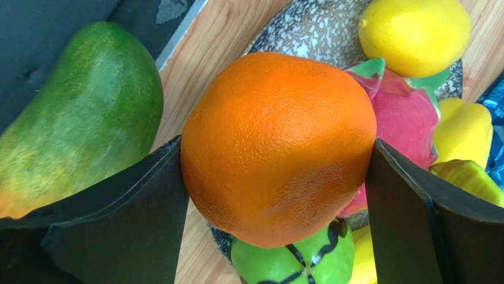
Nudge the mango a little rightward in the picture: are the orange at (275, 140) and the mango then further apart or closer together?
Closer together
The mango never gets reached by a sideways scan starting at the image centre if the scan goes which way, right or left?
Right
